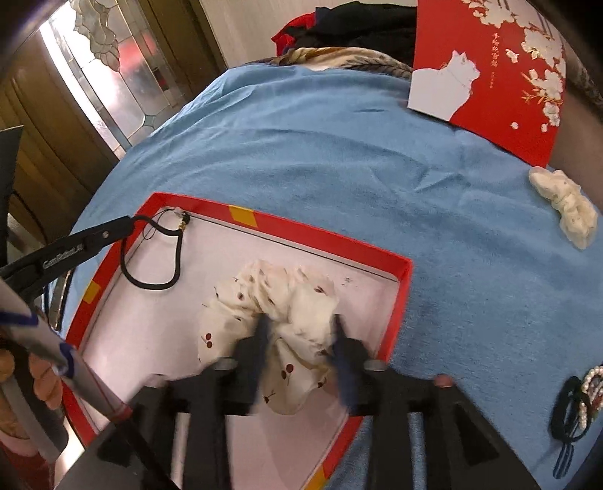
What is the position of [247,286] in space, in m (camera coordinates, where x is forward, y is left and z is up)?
(0.122, 0.027, -0.014)

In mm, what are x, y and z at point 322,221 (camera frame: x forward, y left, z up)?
(179, -19, 30)

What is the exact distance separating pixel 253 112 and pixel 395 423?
15.79 inches

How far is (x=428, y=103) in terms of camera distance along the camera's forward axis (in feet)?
0.738

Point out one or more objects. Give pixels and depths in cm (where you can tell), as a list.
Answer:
- cream scrunchie (565,205)
- white cat (453,81)
- white floor (182,251): 19.0 cm
- white cherry-print scrunchie (279,301): 11.6 cm

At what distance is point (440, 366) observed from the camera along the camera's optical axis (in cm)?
11.5

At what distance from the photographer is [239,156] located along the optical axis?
0.827 feet

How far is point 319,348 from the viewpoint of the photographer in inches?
3.92

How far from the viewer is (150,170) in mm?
293

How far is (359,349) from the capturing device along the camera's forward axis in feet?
0.293

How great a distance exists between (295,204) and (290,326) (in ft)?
0.381

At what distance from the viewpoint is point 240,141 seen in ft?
0.891

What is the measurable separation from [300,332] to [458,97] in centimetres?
33.7

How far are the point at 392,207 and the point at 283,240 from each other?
91mm

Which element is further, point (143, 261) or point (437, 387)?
point (143, 261)

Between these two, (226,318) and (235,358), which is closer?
(235,358)

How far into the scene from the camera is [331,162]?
21.0 centimetres
